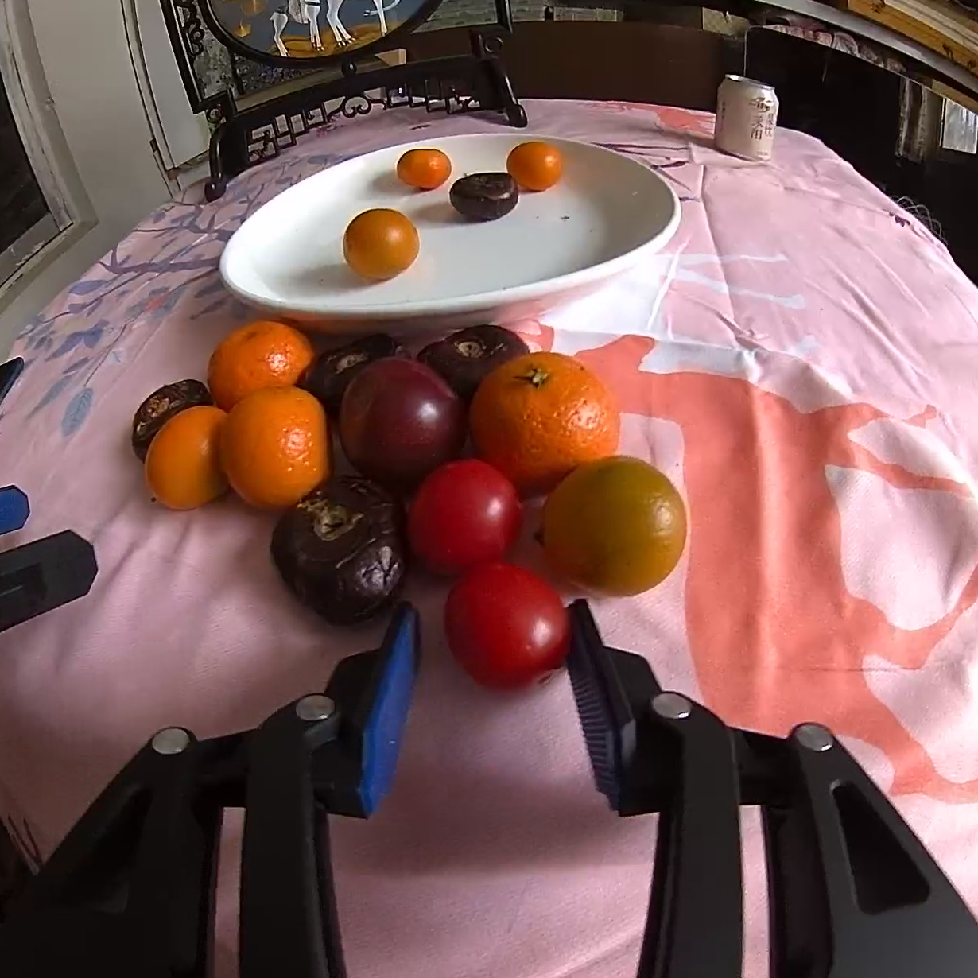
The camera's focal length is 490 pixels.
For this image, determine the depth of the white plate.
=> 247 mm
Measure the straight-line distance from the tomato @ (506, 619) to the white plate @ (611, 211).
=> 248 mm
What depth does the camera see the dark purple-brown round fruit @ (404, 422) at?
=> 133 mm
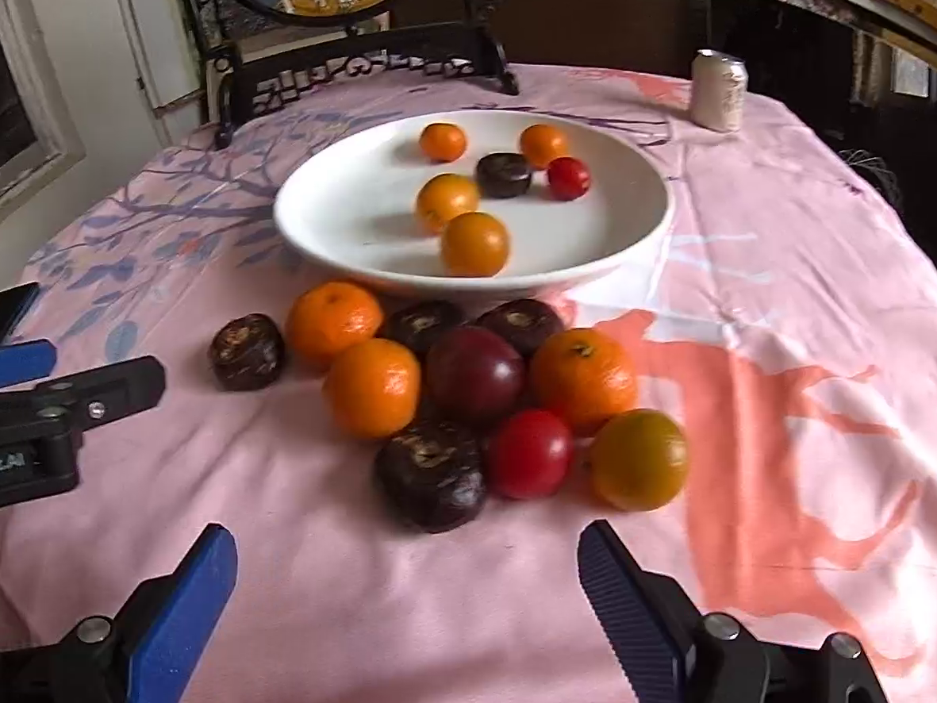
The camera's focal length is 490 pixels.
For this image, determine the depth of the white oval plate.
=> 325 mm
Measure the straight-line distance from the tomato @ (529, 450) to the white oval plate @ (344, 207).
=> 239 mm
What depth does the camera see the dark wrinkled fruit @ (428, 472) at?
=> 167 mm
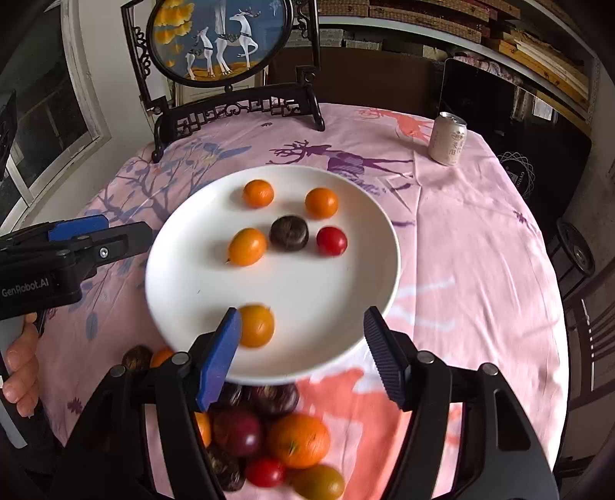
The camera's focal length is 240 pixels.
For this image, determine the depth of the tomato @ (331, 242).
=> 224 mm
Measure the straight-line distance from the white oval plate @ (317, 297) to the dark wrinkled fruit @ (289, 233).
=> 68 mm
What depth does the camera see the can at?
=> 309 mm
